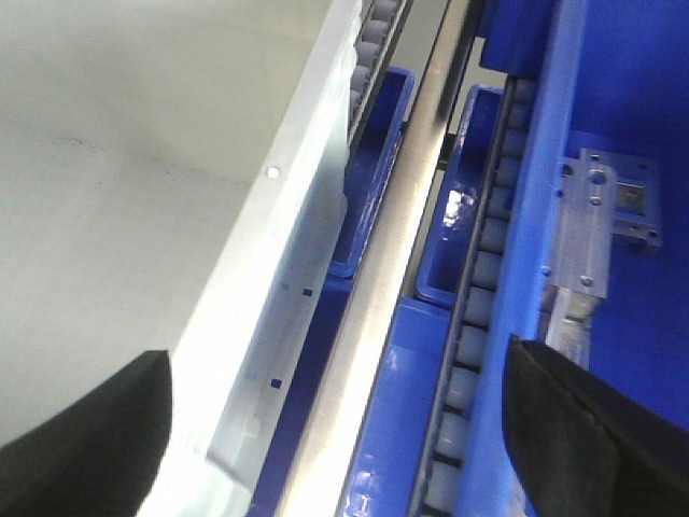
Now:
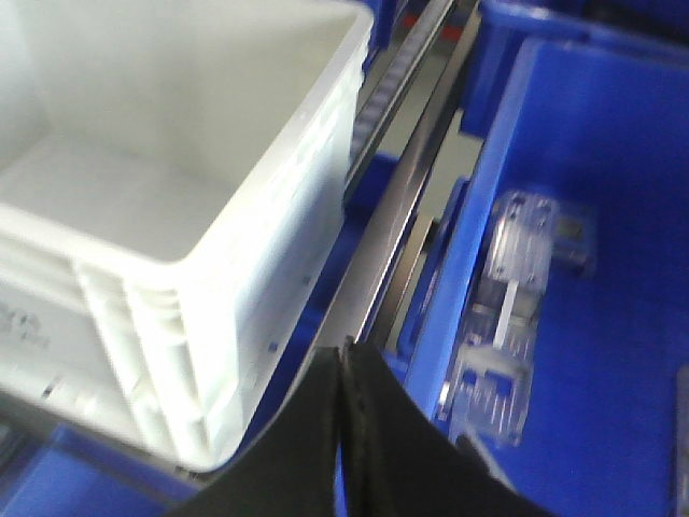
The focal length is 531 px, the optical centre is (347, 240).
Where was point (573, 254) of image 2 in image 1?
[633, 230]
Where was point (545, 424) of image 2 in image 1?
hidden
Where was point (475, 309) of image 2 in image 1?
hidden
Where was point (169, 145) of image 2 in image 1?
[120, 129]
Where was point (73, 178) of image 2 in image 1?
[8, 185]
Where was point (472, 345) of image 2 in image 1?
hidden
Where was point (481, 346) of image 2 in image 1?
hidden
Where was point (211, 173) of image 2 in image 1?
[178, 160]
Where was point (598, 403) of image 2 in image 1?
hidden
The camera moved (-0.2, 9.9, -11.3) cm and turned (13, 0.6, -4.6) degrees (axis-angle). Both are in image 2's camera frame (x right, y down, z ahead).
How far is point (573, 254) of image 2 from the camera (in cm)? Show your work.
Match in image 1: (633, 230)
Lens distortion: small
Without the rotation = (633, 230) rotated by (-13, -0.6, 4.6) degrees = (628, 375)
Parallax in y = 375 − 254 = 121 px
Pixels from centre = 375 − 240 = 135 px
Depth = (focal length × move down − pixels from centre × move ahead) / parallax = (531 × 9.9 − 135 × (-11.3)) / 121 = (5256.9 − (-1525.5)) / 121 = 6782.4 / 121 = 56.1 cm
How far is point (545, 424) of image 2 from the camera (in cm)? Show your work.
Match in image 1: hidden, so can't triangulate
Depth ≈ 45.7 cm
